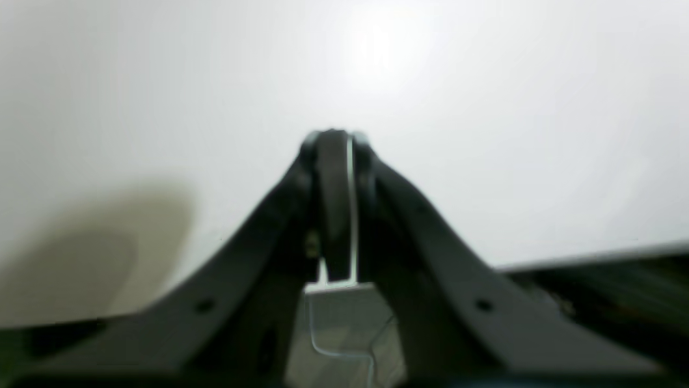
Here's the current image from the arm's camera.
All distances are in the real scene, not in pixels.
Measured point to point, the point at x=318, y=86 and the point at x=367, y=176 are 11 centimeters apart.
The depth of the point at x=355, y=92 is 19 centimeters.
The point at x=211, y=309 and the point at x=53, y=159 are 13 centimeters apart.
